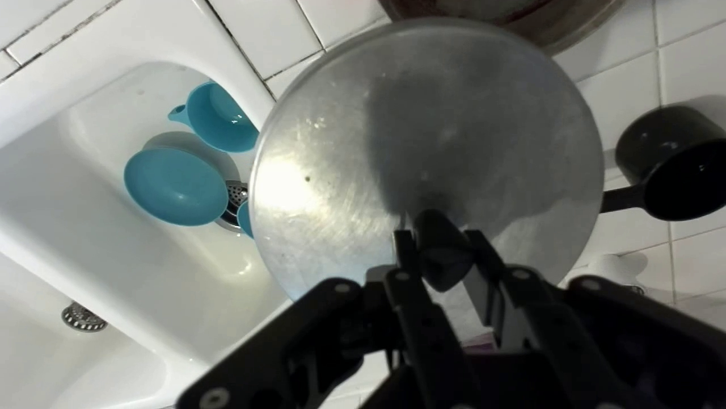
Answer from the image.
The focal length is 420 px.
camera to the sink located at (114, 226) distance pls approximately 24.2 inches
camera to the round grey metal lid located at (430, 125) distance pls approximately 6.2 inches
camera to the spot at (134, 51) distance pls approximately 12.6 inches
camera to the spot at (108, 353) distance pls approximately 32.4 inches
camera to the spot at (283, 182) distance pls approximately 6.6 inches
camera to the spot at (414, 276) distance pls approximately 5.0 inches
